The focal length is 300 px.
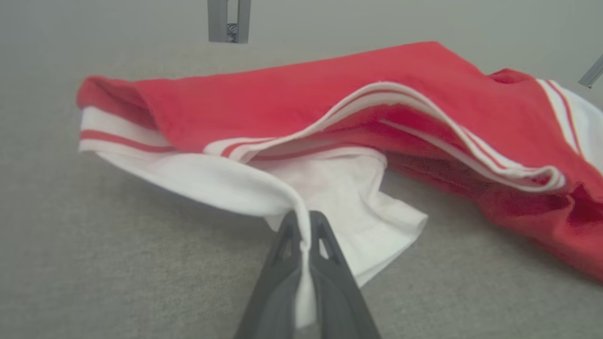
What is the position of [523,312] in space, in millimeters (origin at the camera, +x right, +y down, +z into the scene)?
(97, 62, 120)

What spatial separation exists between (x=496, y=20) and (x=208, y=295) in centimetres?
82.0

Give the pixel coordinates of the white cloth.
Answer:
(304, 254)

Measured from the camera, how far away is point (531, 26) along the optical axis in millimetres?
694

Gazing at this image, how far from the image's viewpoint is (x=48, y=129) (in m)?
0.152

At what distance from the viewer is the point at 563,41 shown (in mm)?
745

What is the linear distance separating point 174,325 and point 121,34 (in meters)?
0.566

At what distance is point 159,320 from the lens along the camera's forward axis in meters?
0.095

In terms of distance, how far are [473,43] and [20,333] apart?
84.5 cm

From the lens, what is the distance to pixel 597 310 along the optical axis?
0.125 meters

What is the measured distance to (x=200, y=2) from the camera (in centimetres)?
52.7

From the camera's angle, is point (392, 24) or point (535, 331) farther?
point (392, 24)

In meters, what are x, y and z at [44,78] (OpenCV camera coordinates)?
(-0.149, -0.053, 0.179)

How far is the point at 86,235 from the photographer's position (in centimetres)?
11.5

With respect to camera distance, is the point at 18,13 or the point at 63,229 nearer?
the point at 63,229

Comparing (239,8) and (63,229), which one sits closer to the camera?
(63,229)

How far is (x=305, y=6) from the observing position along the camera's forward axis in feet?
1.887
